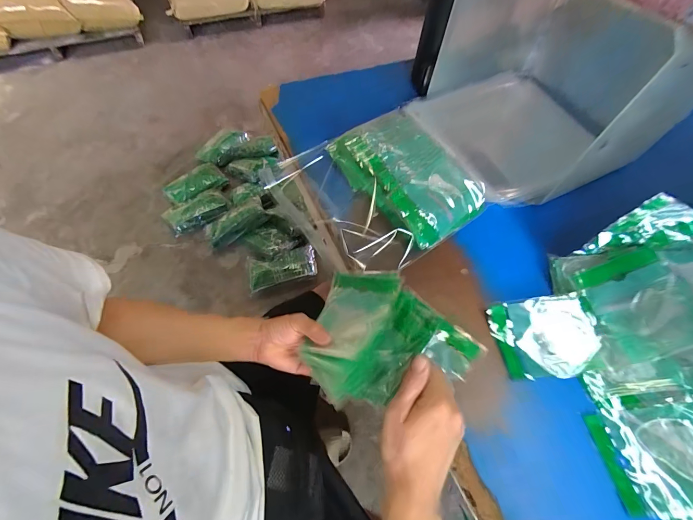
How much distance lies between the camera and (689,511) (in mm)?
339

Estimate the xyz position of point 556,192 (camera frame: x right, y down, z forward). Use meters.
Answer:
(0.370, -0.119, 0.546)

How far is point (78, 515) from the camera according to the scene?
19.8cm

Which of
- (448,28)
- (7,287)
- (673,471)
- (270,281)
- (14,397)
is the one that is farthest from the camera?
(270,281)

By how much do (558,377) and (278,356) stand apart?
376mm

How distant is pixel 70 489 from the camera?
20.0cm

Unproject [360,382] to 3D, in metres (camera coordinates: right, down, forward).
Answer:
(0.016, 0.145, 0.368)

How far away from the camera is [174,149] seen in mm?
1706

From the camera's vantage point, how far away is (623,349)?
41.0 centimetres

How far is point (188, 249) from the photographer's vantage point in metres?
1.364

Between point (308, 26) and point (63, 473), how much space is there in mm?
2734

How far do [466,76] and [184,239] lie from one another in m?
1.240

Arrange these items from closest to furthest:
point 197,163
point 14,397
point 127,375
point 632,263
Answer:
point 14,397
point 127,375
point 632,263
point 197,163

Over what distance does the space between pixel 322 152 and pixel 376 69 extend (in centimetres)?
31.3

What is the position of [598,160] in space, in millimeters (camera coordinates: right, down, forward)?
(404, -161, 498)

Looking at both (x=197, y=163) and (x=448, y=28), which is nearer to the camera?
(x=448, y=28)

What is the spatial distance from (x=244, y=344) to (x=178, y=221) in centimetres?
114.9

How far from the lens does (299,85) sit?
72.7cm

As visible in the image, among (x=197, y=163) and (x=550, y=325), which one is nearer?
(x=550, y=325)

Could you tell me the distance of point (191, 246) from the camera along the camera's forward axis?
1.368 m

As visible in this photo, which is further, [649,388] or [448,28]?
[448,28]

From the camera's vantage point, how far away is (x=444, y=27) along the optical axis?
1.919 ft

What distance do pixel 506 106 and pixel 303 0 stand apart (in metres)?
2.042
